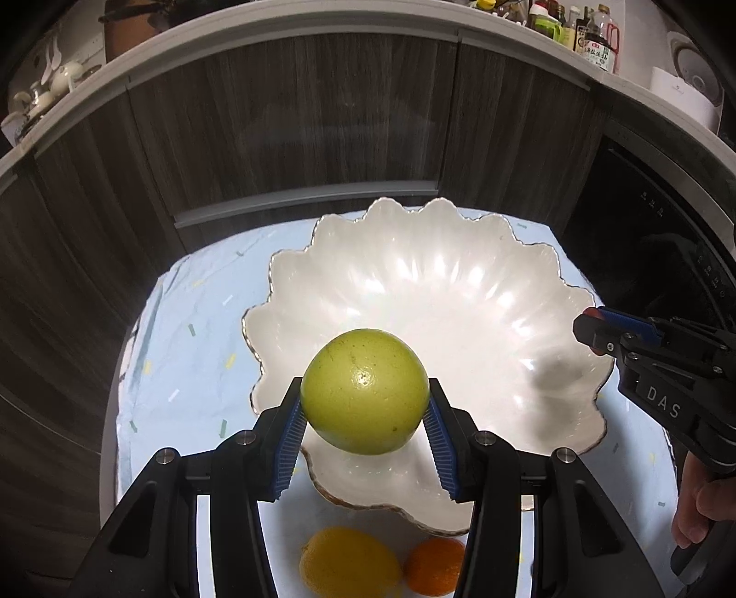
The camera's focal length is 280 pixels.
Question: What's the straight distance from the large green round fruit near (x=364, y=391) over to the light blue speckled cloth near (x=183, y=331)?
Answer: Approx. 9.7 inches.

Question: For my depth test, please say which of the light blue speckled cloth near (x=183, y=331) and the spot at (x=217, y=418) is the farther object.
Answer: The light blue speckled cloth near (x=183, y=331).

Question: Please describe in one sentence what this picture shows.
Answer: A black two-fingered gripper holds a round yellow-green fruit over a white scalloped bowl on a light blue covered table, with a yellow fruit and an orange fruit nearby and dark wooden cabinets behind.

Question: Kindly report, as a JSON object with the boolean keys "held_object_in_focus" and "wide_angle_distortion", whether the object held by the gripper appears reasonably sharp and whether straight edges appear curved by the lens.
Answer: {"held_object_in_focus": true, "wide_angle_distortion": true}

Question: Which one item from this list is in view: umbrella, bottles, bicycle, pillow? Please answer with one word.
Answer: Bottles

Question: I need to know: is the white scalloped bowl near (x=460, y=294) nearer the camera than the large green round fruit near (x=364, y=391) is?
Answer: No.

